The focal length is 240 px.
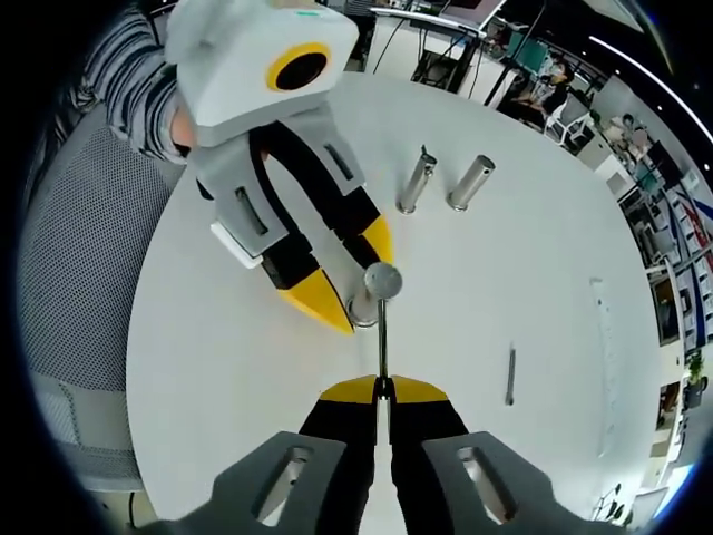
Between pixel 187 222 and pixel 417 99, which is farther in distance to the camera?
pixel 417 99

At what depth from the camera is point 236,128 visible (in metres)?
0.077

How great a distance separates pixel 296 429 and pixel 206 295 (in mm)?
121

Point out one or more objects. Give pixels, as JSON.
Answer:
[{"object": "cotter pin", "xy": [382, 336]}]

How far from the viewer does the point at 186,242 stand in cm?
16.4

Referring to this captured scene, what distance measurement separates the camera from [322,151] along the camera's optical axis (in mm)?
121

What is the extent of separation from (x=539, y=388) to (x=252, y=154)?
0.295 metres

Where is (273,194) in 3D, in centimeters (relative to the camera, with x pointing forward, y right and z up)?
(10.5, -4.8, 3.9)

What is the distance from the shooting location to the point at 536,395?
0.166 metres

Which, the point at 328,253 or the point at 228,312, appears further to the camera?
the point at 328,253

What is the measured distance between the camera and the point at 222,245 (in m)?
0.171

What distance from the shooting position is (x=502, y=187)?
0.272 m

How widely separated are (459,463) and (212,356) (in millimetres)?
168

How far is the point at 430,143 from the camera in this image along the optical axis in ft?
0.907

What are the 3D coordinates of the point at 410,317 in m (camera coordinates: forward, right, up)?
(0.177, 0.030, -0.034)

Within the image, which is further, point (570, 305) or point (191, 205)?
point (570, 305)

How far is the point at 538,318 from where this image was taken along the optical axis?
0.656 ft

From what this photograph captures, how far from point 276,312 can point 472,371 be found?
16.0 centimetres
